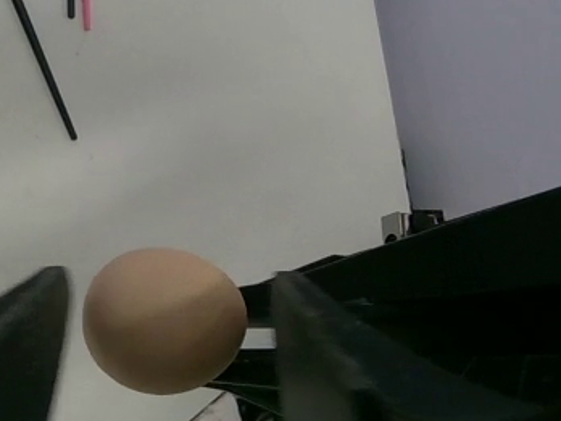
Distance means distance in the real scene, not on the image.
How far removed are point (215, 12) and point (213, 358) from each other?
0.396 meters

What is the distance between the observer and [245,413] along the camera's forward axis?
0.532m

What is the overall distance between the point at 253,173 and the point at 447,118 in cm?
31.5

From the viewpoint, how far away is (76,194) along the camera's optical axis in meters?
0.397

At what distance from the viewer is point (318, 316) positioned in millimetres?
111

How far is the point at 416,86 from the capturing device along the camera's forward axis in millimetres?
759

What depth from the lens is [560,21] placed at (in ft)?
2.132

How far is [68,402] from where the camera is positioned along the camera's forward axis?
396mm

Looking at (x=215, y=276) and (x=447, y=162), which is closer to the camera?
(x=215, y=276)

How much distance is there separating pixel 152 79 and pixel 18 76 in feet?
0.349

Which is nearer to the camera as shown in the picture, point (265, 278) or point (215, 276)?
point (215, 276)

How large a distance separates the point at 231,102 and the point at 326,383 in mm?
432

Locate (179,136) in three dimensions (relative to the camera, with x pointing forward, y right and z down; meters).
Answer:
(0.466, -0.076, -0.055)

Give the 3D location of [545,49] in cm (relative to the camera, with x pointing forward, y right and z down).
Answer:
(66.6, 26.2, -16.1)

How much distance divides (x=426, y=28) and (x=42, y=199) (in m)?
0.506

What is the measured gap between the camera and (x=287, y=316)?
0.131 meters

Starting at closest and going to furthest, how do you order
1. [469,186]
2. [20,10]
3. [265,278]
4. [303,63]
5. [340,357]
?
[340,357], [20,10], [265,278], [303,63], [469,186]

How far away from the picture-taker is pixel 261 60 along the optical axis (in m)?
0.540

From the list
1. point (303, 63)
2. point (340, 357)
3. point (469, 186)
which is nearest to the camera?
point (340, 357)

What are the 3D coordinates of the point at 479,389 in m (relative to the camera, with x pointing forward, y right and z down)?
(0.083, 0.025, 0.022)

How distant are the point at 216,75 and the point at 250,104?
0.149ft

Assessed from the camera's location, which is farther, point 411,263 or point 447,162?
point 447,162

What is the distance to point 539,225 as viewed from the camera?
0.471ft
